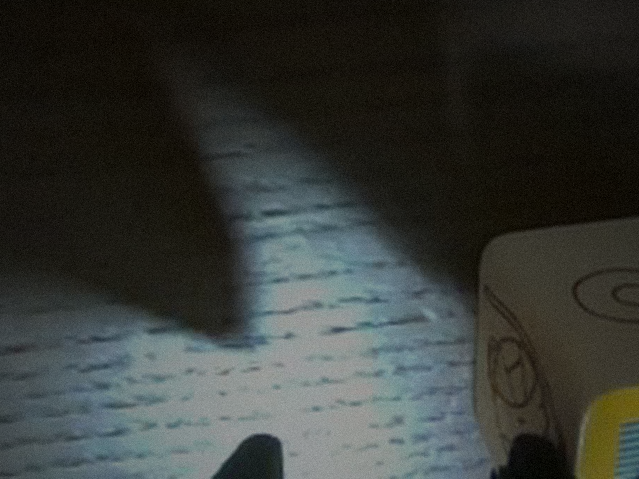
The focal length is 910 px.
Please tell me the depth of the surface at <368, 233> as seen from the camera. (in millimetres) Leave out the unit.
105
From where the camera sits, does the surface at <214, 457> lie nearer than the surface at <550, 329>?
nope
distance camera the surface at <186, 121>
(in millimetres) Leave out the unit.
96
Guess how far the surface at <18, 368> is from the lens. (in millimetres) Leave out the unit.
107
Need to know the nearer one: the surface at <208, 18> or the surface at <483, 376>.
surface at <208, 18>
